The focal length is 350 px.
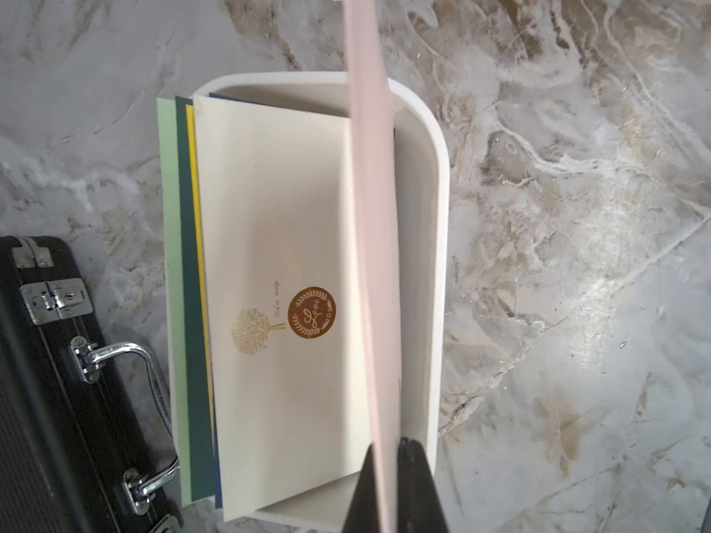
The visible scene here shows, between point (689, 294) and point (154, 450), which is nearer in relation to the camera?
point (689, 294)

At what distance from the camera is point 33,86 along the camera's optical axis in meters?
0.310

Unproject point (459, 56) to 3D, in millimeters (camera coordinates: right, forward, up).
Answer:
(71, 224, 132)

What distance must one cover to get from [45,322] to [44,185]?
114 mm

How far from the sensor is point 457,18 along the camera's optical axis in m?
0.222

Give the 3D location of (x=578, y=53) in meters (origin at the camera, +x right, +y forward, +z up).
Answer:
(0.143, 0.205, 0.128)

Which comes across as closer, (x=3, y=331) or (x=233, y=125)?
(x=233, y=125)

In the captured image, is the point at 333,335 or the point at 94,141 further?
the point at 94,141

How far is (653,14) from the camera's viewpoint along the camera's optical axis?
192mm

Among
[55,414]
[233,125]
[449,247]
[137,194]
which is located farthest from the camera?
[137,194]

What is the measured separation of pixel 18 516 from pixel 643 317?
17.65 inches

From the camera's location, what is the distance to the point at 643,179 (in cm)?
20.3

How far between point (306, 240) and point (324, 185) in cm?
3.3

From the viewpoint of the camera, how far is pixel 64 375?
0.909ft

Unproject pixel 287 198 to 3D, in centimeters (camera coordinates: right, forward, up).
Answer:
(-3.7, 20.6, 3.6)

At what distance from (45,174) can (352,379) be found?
29.9cm

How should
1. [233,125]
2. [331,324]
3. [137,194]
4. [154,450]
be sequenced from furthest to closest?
[154,450]
[137,194]
[331,324]
[233,125]

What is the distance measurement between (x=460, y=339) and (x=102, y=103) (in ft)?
1.064

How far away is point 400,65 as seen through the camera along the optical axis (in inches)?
9.24

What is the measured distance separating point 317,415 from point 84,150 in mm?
272

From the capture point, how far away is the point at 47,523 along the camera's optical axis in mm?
267

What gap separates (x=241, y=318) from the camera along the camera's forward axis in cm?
20.3

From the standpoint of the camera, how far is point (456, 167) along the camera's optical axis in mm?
233
